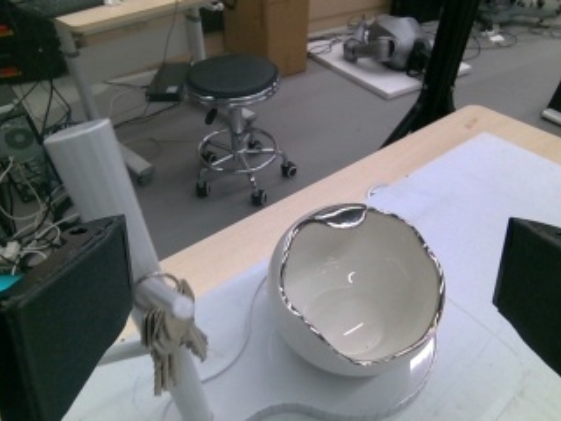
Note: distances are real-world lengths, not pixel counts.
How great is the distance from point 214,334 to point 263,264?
0.305ft

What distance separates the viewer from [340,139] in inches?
72.55

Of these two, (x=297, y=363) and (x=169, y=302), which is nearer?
(x=169, y=302)

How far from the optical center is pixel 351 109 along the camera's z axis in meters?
2.056

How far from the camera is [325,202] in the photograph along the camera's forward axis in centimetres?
51.1

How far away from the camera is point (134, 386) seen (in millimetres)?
314

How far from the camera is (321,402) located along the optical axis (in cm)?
29.3

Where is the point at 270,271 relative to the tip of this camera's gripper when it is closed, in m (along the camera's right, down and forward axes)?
(-0.015, 0.039, 0.176)

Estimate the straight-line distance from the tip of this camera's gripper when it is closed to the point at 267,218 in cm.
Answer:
37.7

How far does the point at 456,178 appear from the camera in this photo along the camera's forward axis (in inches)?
20.50

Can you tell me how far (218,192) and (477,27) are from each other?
2.581 metres

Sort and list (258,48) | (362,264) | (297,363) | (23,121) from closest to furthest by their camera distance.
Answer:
1. (297,363)
2. (362,264)
3. (23,121)
4. (258,48)

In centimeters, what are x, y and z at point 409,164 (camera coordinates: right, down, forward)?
(19.4, -7.0, 57.6)

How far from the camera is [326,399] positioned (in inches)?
11.60

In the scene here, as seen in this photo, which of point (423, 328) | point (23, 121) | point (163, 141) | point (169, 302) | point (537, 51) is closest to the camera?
point (169, 302)

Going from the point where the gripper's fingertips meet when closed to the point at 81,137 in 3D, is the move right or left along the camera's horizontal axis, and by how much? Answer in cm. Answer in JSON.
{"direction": "left", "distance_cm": 6.6}

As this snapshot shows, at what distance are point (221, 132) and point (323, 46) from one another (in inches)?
55.34

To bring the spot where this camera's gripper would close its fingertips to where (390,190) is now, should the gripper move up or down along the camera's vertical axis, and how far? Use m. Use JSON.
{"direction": "up", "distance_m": 0.034}

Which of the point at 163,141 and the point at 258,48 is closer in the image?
the point at 163,141

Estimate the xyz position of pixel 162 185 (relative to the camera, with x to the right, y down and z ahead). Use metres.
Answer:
(-0.494, -0.106, 1.582)

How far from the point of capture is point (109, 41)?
170.3 cm

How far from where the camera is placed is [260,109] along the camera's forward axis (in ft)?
6.738

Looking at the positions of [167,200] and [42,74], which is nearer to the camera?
[167,200]

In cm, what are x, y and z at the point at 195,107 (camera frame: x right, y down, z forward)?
(-46.5, -56.2, 207.7)

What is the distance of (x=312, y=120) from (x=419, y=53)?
30.37 inches

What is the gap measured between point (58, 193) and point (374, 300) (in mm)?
1511

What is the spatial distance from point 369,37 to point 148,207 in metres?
1.688
